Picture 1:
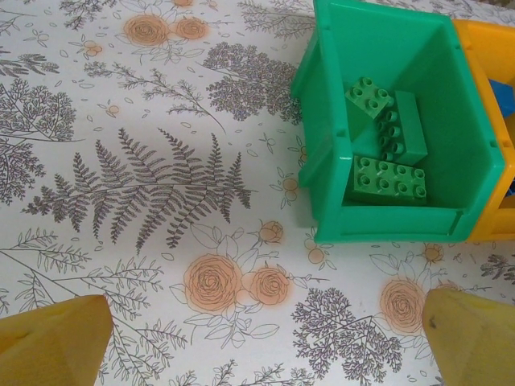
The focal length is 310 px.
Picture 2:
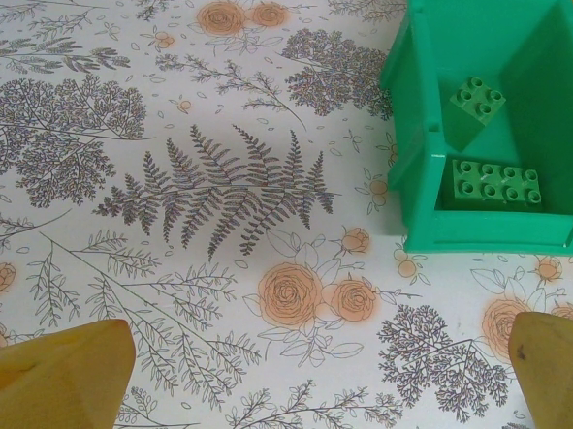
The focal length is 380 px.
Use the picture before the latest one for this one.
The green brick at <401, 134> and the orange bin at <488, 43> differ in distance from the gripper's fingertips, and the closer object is the green brick.
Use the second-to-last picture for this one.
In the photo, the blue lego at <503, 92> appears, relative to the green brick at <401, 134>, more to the right.
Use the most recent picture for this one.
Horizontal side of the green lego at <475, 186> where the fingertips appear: left
